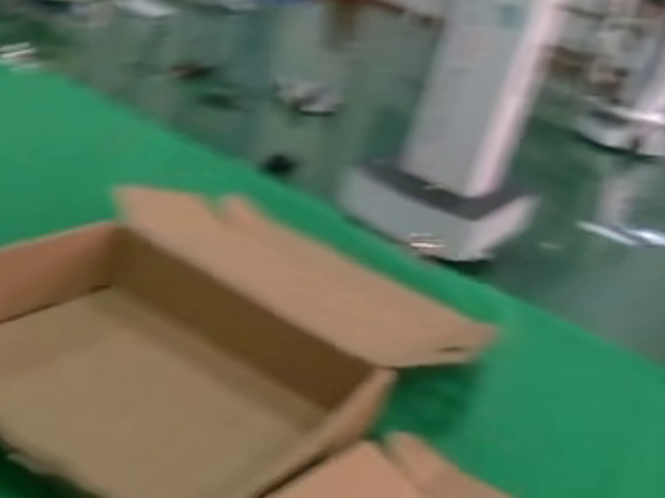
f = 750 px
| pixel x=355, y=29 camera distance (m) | 6.05 |
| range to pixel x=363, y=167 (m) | 2.64 |
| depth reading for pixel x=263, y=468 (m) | 0.46 |
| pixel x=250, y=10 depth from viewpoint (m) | 6.15 |
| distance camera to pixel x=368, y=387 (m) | 0.47 |
